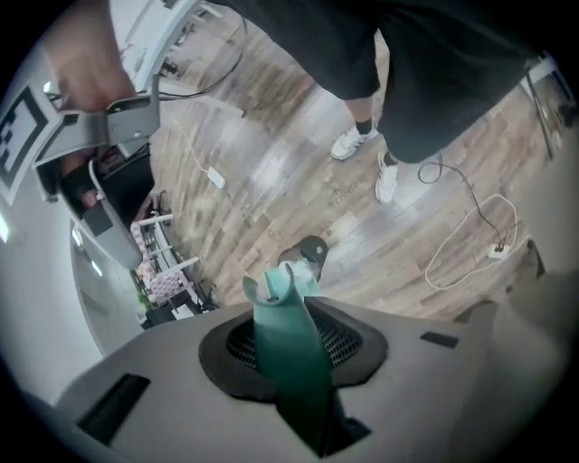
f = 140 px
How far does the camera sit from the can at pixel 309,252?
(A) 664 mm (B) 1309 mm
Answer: A
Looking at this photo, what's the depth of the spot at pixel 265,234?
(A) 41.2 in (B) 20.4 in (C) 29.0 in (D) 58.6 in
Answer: A
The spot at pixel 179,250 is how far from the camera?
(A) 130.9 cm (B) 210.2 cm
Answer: B
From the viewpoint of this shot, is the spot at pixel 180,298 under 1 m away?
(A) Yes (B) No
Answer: B
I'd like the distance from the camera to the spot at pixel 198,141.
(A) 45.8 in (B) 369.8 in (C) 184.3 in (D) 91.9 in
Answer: A
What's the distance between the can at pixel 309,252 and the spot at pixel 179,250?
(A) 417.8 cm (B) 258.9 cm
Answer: B
